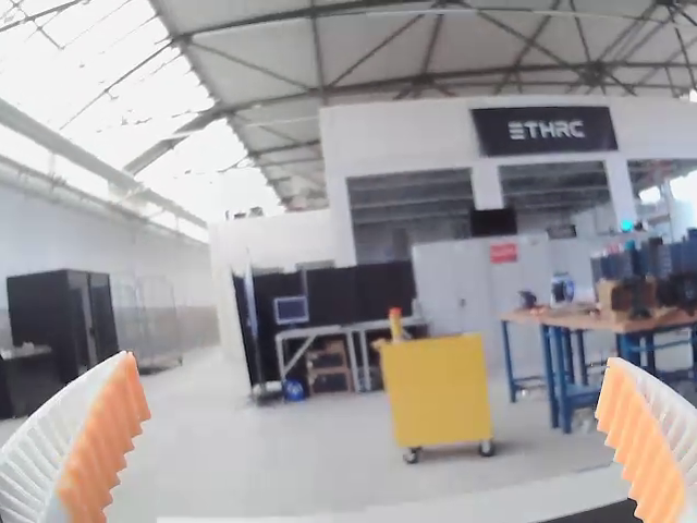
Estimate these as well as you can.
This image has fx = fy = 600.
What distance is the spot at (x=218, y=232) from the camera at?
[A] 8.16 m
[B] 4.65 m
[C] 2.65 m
[A] 8.16 m
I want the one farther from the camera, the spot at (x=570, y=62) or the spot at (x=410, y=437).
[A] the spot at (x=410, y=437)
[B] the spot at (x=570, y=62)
[B] the spot at (x=570, y=62)
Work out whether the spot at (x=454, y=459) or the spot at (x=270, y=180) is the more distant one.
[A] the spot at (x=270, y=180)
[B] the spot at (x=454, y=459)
[A] the spot at (x=270, y=180)
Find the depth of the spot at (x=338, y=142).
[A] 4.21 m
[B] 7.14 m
[B] 7.14 m
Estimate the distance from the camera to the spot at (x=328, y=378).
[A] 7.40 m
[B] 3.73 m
[A] 7.40 m
